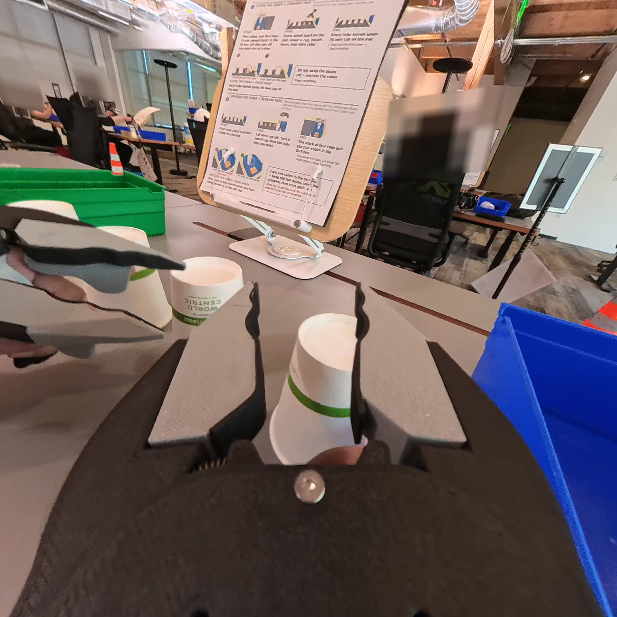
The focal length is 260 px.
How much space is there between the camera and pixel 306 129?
1.340 feet

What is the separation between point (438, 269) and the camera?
2905mm

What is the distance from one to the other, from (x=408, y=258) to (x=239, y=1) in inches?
248.68

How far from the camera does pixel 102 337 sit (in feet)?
0.510

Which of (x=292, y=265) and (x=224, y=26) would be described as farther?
(x=224, y=26)

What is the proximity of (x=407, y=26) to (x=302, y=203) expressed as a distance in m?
5.687

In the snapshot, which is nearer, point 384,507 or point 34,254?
point 384,507

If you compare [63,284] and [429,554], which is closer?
[429,554]

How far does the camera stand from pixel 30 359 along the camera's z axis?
20.6cm

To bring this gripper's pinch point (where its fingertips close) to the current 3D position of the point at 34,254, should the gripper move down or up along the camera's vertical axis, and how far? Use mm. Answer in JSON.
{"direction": "up", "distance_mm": 21}

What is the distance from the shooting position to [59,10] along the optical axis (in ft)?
15.971

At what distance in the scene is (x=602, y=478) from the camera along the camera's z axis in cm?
23.5

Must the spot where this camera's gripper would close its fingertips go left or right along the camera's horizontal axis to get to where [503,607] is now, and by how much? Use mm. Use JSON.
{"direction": "right", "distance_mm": 28}

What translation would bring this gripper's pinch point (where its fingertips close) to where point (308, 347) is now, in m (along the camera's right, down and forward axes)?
(0.000, 0.040, 0.016)

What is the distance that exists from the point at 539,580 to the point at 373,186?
8.047ft

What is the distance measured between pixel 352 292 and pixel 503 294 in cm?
212.9

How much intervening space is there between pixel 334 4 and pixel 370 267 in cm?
43.1

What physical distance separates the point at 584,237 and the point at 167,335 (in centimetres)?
729.3

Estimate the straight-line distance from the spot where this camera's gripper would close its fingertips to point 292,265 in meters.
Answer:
0.396

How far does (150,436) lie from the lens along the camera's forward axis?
0.202 ft

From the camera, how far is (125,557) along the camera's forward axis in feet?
0.135

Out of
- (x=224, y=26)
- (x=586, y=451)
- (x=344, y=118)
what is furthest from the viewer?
(x=224, y=26)

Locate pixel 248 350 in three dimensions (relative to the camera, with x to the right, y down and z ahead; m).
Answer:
(-0.020, 0.014, 0.087)

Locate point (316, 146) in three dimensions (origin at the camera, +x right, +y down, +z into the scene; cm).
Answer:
(1.2, -25.3, 40.4)

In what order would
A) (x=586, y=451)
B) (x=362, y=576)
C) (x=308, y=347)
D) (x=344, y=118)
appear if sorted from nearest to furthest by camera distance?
(x=362, y=576) < (x=308, y=347) < (x=586, y=451) < (x=344, y=118)

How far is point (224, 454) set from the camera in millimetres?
67

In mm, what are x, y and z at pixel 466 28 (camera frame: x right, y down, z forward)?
(2839, -5045, 4663)
